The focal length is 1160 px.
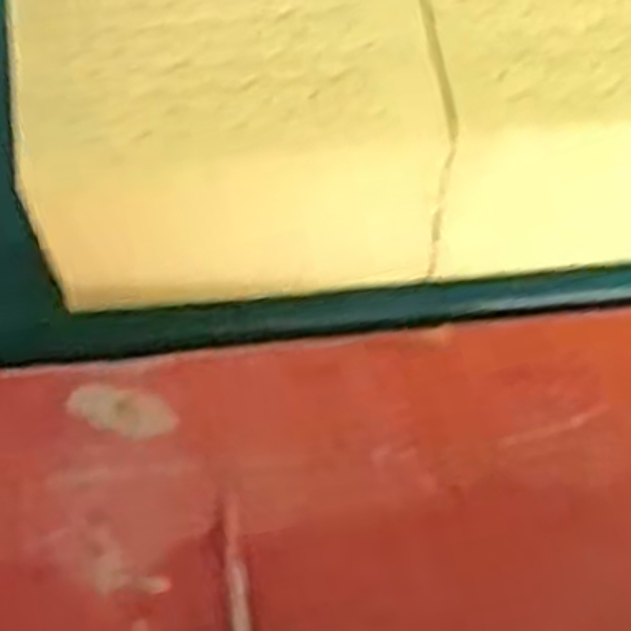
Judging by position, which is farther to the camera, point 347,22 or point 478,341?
point 478,341

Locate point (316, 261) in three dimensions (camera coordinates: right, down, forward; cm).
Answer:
(0.0, -2.3, 51.2)

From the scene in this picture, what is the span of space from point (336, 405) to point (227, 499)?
0.063m

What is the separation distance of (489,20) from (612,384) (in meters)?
0.171

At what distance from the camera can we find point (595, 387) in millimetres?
530

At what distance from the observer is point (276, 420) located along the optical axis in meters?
0.501

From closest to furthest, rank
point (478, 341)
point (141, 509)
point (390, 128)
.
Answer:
point (390, 128) → point (141, 509) → point (478, 341)

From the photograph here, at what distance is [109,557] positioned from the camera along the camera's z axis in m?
0.475

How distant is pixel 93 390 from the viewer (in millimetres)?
505

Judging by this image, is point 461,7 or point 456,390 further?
point 456,390

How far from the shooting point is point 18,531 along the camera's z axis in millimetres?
477

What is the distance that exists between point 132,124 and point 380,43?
100 mm

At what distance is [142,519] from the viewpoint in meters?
0.482

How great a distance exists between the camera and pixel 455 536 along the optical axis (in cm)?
49.0

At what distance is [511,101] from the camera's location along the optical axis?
0.450 meters

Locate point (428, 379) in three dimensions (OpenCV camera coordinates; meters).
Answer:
(0.049, 0.028, 0.519)

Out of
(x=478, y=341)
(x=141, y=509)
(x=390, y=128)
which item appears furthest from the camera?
(x=478, y=341)

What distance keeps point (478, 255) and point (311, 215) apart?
8.7cm

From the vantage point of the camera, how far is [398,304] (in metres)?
0.541

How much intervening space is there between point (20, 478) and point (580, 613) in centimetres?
24.0

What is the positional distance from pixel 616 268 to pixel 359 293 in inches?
4.70

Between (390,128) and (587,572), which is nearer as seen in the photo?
(390,128)

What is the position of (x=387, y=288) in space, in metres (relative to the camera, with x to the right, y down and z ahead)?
(0.032, -0.012, 0.539)
